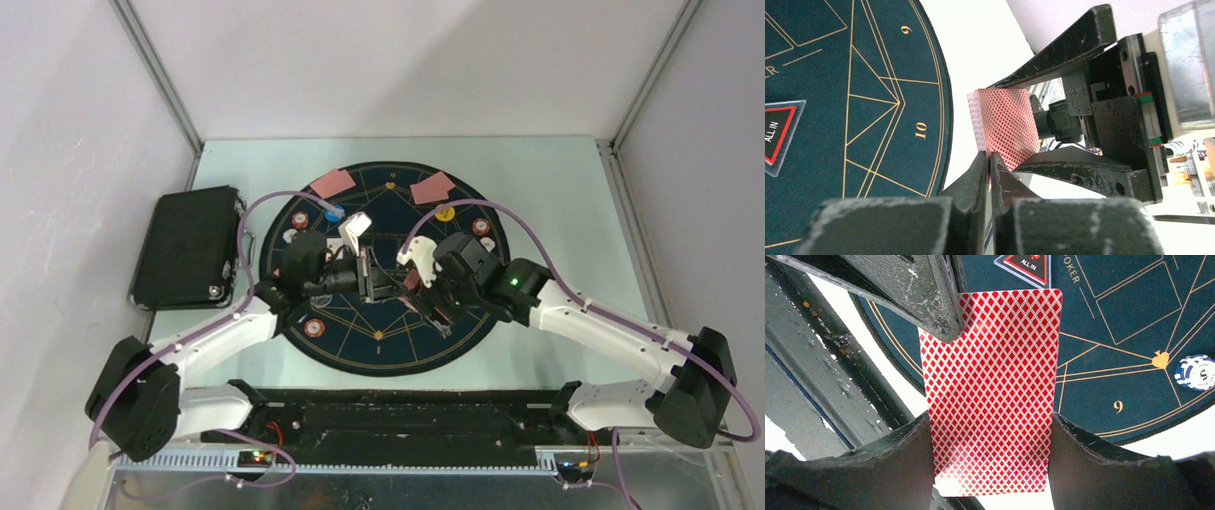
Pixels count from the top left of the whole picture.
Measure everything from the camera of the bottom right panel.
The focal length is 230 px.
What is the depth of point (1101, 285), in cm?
26.6
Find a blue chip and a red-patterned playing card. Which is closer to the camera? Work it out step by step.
Blue chip: at (1195, 373), depth ~ 27.5 cm
Red-patterned playing card: at (993, 377), depth ~ 10.6 cm
Depths: 10.6 < 27.5
Answer: red-patterned playing card
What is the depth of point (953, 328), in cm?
9.6
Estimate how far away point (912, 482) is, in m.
0.032
